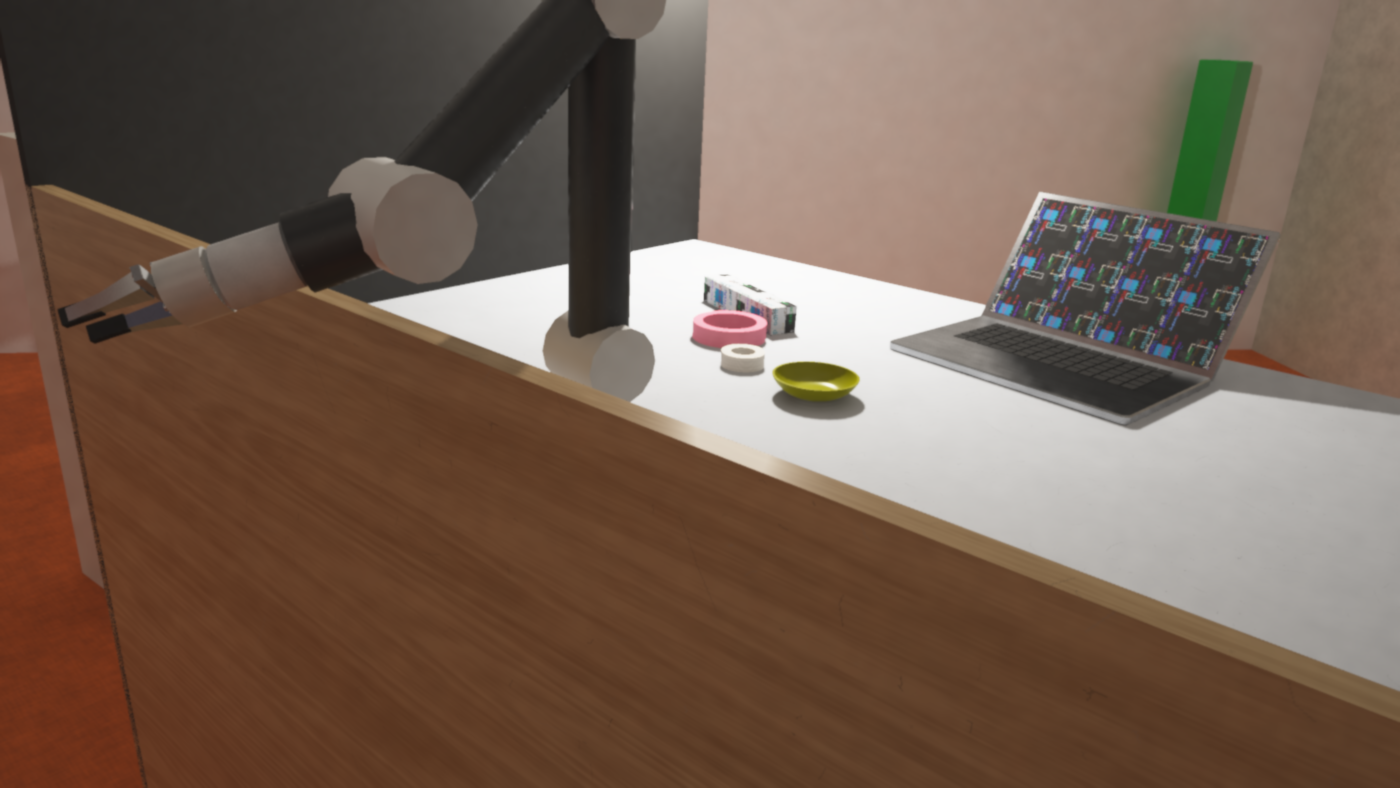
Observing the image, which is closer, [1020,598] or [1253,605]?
[1020,598]

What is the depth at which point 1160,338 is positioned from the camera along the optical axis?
4.358ft

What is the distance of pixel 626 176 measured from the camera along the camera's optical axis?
0.833 m

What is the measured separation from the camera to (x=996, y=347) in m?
1.352

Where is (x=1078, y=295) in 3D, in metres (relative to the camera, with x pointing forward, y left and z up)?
(1.421, -0.546, 0.142)

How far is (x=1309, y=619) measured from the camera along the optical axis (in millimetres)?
767

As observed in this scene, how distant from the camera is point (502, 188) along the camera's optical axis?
1.591 meters

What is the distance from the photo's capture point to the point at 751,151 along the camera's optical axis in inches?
152.17

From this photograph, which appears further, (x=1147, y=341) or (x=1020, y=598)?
(x=1147, y=341)

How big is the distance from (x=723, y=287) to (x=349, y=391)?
2.736 feet

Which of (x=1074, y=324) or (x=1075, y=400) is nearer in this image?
(x=1075, y=400)

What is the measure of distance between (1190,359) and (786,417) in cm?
58.1

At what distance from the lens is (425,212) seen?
631mm

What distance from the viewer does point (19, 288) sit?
366.2 centimetres

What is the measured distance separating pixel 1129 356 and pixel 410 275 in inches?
41.22

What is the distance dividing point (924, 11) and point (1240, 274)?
2.803 metres

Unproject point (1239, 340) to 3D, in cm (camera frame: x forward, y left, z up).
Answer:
(448.4, -245.3, 24.3)
